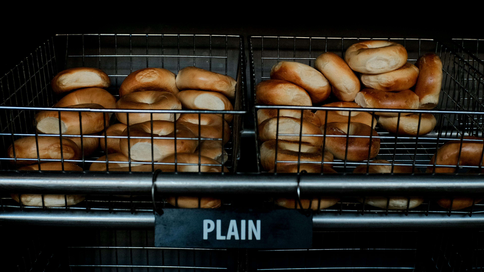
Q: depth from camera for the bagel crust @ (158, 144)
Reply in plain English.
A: The z-distance from the camera to the bagel crust @ (158, 144) is 84.4cm.
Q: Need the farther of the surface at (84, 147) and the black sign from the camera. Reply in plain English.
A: Comparing the black sign and the surface at (84, 147), the more distant object is the surface at (84, 147).
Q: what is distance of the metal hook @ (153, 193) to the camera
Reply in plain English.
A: The z-distance from the camera to the metal hook @ (153, 193) is 77.7cm.
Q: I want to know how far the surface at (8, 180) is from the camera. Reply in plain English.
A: The photo places the surface at (8, 180) at a depth of 78.9cm.
